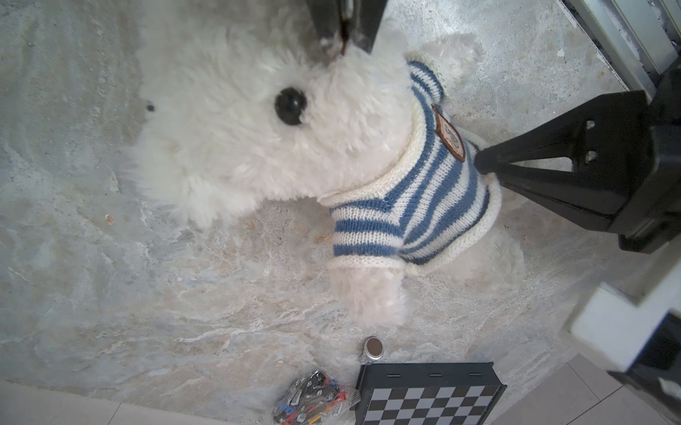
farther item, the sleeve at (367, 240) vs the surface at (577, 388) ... surface at (577, 388)
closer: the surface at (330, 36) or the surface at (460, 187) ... surface at (330, 36)
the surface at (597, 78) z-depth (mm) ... 255
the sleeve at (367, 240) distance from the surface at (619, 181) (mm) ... 130
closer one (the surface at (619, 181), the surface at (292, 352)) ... surface at (619, 181)
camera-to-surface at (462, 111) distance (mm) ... 251
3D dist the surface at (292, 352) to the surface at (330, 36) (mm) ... 406
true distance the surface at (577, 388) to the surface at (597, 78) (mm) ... 585
